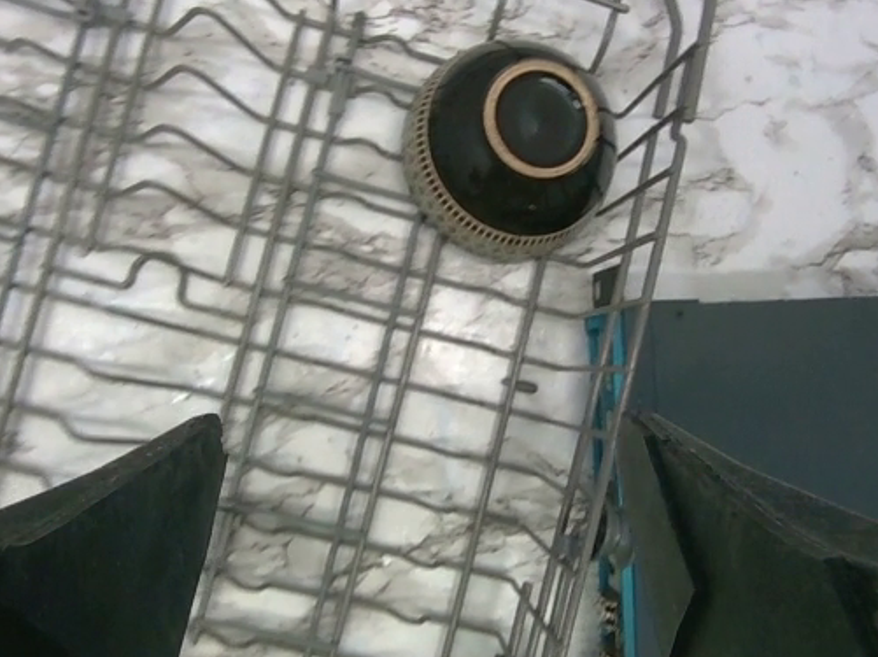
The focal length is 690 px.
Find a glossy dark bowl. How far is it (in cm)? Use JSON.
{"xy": [509, 142], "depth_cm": 30.8}
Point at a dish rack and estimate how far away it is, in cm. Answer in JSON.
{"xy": [155, 223], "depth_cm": 35.3}
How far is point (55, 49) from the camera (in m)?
0.349
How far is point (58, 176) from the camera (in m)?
0.343
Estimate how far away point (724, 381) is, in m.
0.345
